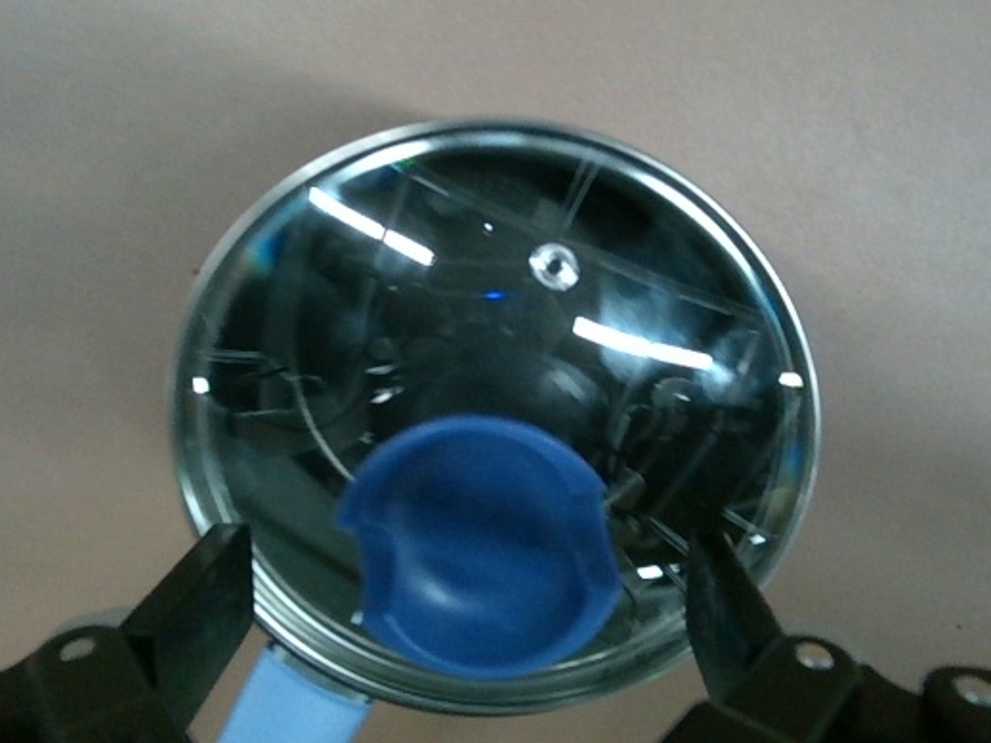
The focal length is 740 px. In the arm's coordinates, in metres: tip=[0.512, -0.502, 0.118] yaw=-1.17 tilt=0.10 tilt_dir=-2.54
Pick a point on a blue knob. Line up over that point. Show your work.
Blue knob: pixel (484, 543)
Spot straight below the gripper: (471, 572)
Offset right in the picture ≈ 0.003 m
Offset up in the picture ≈ 0.013 m
Picture right, in the arm's axes = (cos(yaw), sin(yaw)) = (cos(-1.17), sin(-1.17)) = (0.390, -0.921)
Picture up, in the arm's axes = (-sin(yaw), cos(yaw)) = (0.921, 0.390)
Move = offset right · picture right + offset up · picture up = 0.003 · (0.390, -0.921) + 0.013 · (0.921, 0.390) = (0.013, 0.002) m
Goal = tip + move = (0.512, -0.502) + (0.013, 0.002) = (0.525, -0.500) m
Length of the move = √(0.013² + 0.002²) = 0.013 m
Lined up to begin with (within 0.02 m)? 0.013 < 0.02, so yes
